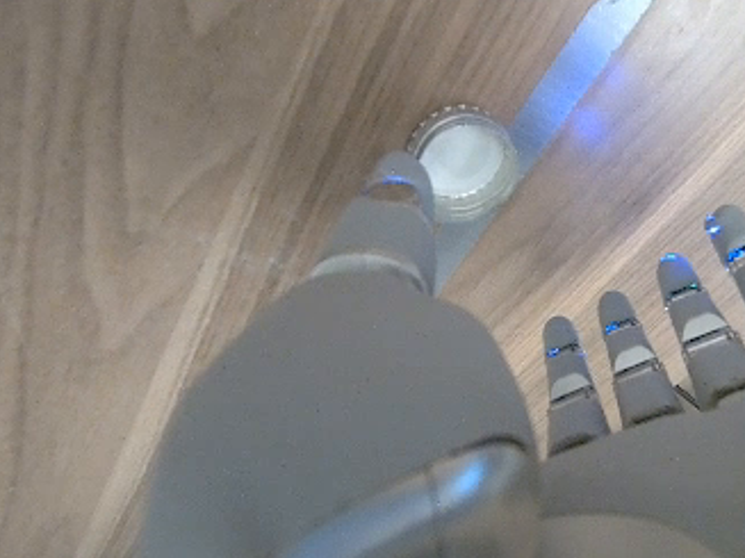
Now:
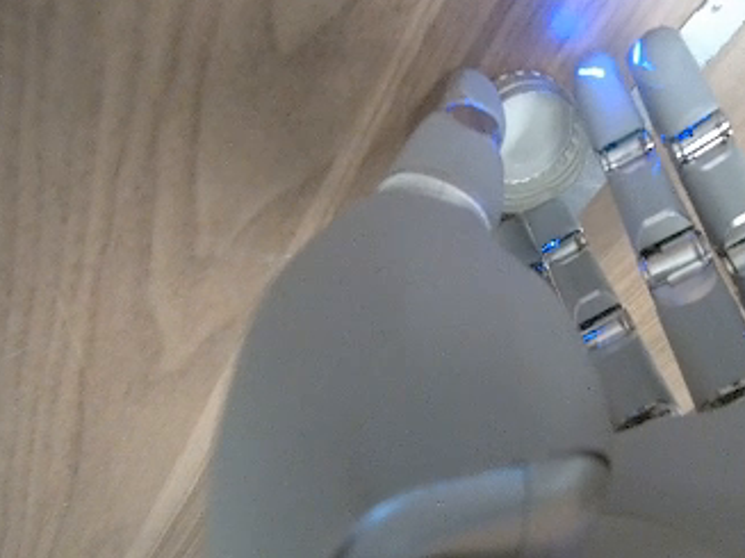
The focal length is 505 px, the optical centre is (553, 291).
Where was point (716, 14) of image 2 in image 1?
[614, 6]
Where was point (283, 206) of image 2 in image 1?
[211, 183]
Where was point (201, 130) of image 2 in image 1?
[124, 108]
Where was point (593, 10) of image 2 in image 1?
[494, 0]
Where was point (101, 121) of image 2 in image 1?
[26, 96]
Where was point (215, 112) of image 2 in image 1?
[136, 90]
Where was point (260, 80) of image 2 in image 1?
[178, 60]
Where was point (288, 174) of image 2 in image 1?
[212, 152]
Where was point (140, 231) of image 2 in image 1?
[70, 205]
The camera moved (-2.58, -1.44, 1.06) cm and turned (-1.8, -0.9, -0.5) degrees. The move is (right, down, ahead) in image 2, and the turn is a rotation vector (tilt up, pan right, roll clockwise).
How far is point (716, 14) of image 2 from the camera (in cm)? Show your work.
Same point in image 1: (614, 6)
Lens distortion: small, but non-square pixels can throw off triangulation
Depth ≈ 15.3 cm
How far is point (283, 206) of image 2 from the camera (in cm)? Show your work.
Same point in image 1: (211, 183)
Lens distortion: small, but non-square pixels can throw off triangulation
Depth ≈ 15.3 cm
